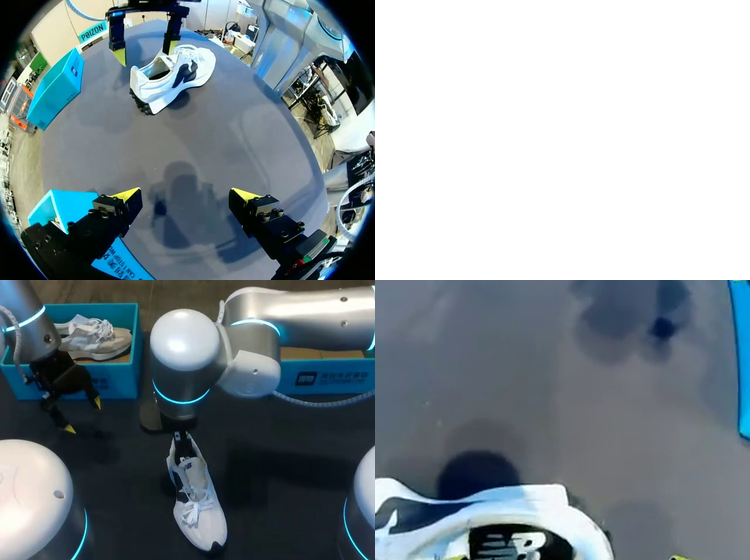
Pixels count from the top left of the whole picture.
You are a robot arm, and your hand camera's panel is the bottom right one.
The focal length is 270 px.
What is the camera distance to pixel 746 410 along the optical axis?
11.85 inches

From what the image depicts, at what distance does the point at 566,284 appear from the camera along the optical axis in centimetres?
28.0

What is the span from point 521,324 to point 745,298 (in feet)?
1.111

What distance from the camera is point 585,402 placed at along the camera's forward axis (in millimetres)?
262

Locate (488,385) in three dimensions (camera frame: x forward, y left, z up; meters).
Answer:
(0.242, 0.067, 0.032)

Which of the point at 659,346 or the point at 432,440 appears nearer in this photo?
the point at 432,440

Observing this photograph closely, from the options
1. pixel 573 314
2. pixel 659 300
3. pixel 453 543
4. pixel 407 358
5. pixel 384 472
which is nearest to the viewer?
pixel 453 543

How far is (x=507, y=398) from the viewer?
244 mm

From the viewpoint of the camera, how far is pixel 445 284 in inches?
9.76

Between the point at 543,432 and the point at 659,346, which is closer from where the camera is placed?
the point at 543,432

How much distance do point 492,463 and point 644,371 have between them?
182mm

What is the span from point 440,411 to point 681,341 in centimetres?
28.1

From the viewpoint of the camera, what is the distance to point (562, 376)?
0.260 metres

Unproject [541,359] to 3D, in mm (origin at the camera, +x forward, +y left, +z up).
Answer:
(258, 20, 58)

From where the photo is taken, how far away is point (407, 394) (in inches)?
8.76

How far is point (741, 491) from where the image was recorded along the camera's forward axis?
0.298m

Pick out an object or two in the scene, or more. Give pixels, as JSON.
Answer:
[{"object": "white shoe", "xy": [449, 557]}]

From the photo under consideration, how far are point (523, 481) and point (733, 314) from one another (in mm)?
394
